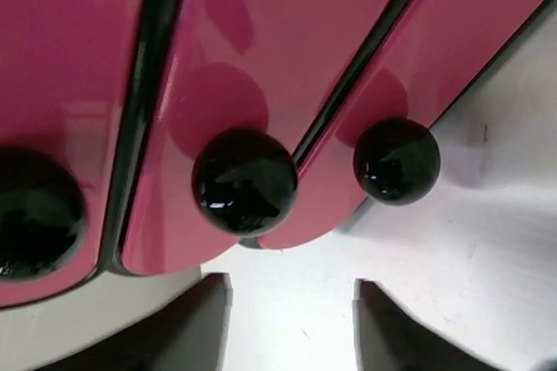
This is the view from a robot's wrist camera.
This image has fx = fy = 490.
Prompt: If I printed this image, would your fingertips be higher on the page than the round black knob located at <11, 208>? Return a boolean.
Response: false

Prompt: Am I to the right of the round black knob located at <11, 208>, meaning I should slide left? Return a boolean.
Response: true

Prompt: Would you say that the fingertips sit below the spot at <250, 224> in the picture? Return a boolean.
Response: true

